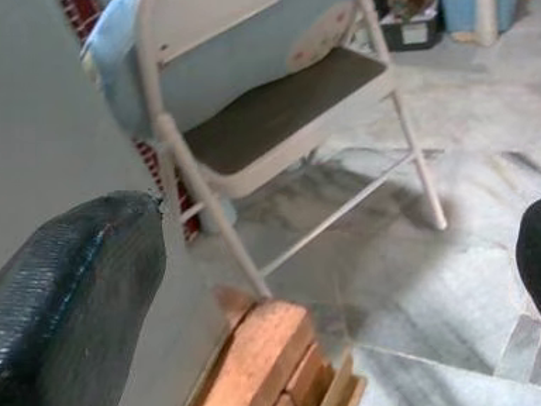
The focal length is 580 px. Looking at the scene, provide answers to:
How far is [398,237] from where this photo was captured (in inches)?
47.39

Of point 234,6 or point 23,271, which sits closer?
point 23,271

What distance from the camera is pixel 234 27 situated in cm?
81.4

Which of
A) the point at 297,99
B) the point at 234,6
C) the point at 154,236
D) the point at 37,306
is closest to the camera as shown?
the point at 37,306

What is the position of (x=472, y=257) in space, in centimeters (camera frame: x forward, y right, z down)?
(110.8, 39.9, 10.7)

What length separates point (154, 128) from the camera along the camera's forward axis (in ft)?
2.743

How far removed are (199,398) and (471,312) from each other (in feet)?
1.673

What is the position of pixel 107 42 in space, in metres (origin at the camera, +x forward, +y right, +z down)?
(0.730, -0.204, -0.202)

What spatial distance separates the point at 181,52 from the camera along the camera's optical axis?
0.772 meters

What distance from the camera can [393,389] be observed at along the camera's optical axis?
0.952 m

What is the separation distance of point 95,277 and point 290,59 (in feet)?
3.055

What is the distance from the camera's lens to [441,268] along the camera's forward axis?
1109mm

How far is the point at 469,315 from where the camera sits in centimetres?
101.3

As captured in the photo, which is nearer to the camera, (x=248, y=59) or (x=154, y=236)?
(x=154, y=236)

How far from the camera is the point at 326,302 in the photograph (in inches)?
44.47

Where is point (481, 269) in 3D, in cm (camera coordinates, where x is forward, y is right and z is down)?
(108.0, 40.5, 12.9)

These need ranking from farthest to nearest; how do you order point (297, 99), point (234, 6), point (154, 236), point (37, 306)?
point (297, 99)
point (234, 6)
point (154, 236)
point (37, 306)

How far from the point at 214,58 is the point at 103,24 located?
0.550ft

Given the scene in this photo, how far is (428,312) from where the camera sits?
1.043 m

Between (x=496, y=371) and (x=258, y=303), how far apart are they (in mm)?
407

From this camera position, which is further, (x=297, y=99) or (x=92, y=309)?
(x=297, y=99)

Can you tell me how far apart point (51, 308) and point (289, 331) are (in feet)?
2.676

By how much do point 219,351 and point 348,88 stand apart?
46.7 cm
